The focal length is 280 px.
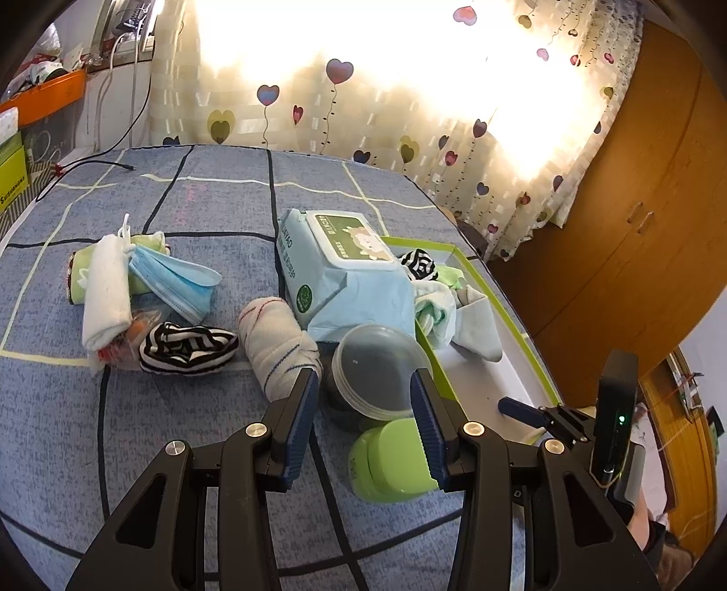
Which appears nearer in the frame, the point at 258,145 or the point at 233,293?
the point at 233,293

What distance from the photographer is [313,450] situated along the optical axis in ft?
0.592

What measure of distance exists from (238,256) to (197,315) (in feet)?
0.303

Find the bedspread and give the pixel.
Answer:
(68, 409)

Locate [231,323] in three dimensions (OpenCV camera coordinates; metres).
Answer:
(-0.111, 0.015, 0.222)

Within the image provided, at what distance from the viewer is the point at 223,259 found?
0.866ft

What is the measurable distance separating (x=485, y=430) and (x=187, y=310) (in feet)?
0.712

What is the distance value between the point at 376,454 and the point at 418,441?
27 millimetres

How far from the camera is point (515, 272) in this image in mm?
1022

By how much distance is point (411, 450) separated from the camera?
0.475 ft

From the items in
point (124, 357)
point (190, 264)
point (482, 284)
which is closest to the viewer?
point (124, 357)

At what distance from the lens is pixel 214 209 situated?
12.31 inches

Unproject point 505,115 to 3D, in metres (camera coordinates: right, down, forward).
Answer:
(0.457, -0.600, 0.643)

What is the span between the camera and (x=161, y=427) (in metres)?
0.144

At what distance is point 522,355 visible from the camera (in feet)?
0.999

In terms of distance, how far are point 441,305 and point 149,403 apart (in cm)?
26.2

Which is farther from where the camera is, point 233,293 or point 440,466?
point 233,293

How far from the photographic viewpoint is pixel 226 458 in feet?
0.207
